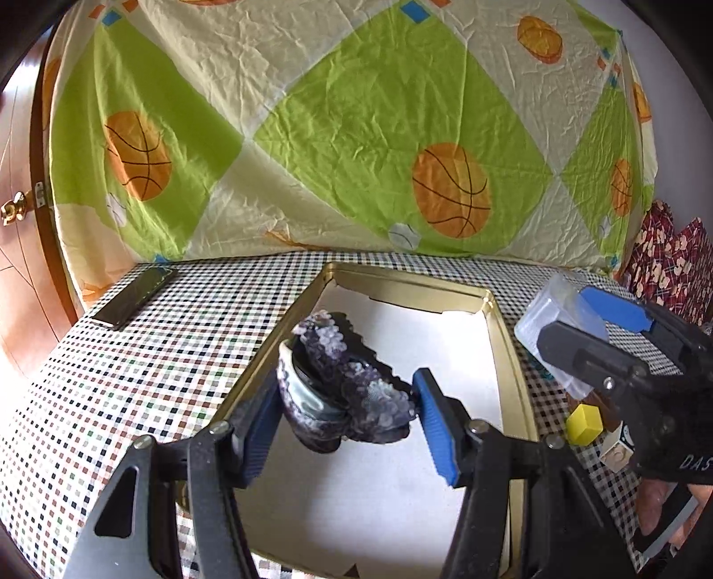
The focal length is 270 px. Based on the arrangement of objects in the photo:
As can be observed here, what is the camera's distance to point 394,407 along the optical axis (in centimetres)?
9.4

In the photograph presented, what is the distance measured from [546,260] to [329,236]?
18.69 inches

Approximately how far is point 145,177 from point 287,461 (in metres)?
0.438

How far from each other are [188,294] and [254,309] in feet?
0.370

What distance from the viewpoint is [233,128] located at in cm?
31.3

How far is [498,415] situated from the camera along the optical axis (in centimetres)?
18.8

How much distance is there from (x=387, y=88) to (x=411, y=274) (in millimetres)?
270

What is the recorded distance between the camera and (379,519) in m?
0.126

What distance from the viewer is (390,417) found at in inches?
3.64

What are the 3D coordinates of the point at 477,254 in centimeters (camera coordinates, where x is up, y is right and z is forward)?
(9.6, 24.5, 47.3)

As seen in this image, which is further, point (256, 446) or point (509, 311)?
point (509, 311)

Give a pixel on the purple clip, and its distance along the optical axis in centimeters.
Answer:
(352, 383), 10.1 centimeters

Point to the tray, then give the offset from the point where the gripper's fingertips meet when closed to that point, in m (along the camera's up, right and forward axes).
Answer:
[504, 339], offset (0.003, 0.144, 0.090)

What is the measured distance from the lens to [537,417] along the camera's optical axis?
19.2 centimetres

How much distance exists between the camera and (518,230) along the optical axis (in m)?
0.437

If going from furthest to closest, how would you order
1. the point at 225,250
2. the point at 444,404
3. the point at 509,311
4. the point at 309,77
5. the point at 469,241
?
the point at 469,241 > the point at 225,250 > the point at 509,311 > the point at 309,77 > the point at 444,404

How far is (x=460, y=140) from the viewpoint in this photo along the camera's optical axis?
341 mm

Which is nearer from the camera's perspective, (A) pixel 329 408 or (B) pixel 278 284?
(A) pixel 329 408

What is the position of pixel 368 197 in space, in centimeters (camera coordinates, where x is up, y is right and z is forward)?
(16.4, 3.1, 39.3)
